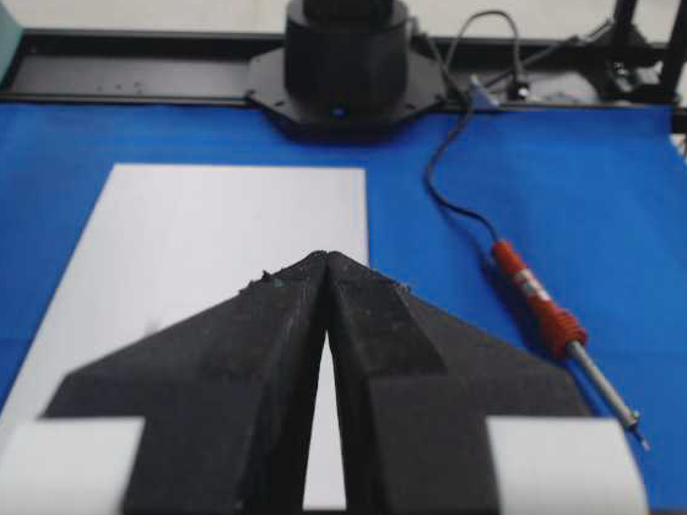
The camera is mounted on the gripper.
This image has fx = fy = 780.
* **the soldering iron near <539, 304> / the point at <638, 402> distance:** 7 centimeters
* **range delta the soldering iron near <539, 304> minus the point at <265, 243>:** -7 centimeters
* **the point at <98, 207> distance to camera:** 55 centimeters
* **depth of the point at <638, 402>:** 42 centimeters
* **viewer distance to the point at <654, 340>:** 46 centimeters
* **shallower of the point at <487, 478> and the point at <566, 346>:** the point at <487, 478>
